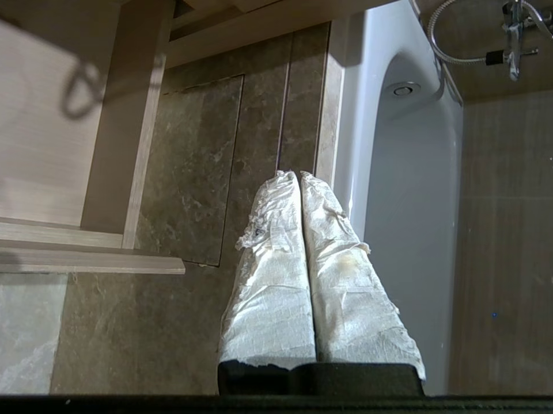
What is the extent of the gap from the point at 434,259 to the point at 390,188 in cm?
23.0

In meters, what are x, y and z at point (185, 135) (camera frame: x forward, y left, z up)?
(0.644, 0.158, 0.124)

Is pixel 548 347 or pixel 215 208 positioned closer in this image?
pixel 215 208

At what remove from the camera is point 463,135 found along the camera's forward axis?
1.174 meters

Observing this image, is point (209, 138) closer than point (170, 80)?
Yes

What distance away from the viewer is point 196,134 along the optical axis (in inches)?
24.78

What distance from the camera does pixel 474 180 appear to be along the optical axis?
1148mm

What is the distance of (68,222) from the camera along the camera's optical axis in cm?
55.0

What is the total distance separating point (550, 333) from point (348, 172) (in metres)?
0.859

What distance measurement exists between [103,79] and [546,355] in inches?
47.30

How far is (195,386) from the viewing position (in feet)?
1.780

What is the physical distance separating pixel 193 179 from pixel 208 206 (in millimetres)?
63

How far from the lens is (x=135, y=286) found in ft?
2.178

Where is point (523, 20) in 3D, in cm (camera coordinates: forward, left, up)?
(72.3, -47.6, 36.0)

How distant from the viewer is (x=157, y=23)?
1.781 ft

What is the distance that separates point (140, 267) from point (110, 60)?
1.212ft

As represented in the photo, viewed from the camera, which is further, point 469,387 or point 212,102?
point 469,387

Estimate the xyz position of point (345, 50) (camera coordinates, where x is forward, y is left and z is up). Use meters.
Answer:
(0.518, -0.095, 0.218)

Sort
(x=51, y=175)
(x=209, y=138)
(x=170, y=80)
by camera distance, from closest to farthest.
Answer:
(x=51, y=175), (x=209, y=138), (x=170, y=80)

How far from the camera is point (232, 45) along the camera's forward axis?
57.3cm

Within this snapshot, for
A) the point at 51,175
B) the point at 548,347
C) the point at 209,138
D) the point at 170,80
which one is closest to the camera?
the point at 51,175

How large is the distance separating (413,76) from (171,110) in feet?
1.687

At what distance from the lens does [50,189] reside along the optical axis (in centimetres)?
52.8
